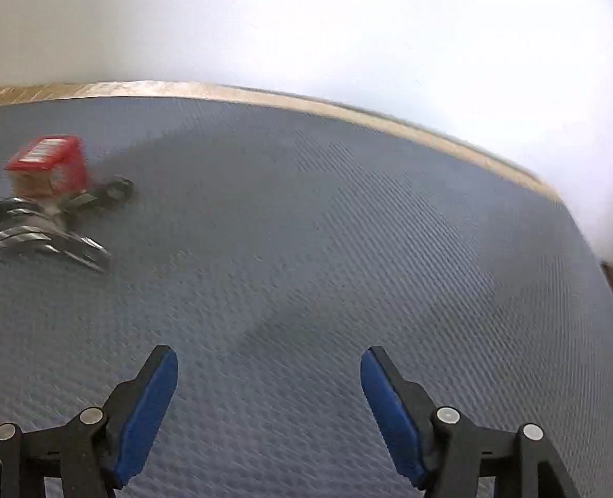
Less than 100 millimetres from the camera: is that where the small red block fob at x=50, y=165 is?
no
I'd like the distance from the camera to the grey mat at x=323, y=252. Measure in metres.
0.196 metres
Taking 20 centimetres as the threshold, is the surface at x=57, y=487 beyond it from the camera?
no
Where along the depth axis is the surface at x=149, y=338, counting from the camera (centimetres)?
13.9 centimetres
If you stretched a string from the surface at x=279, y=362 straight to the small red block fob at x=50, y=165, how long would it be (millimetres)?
189 millimetres
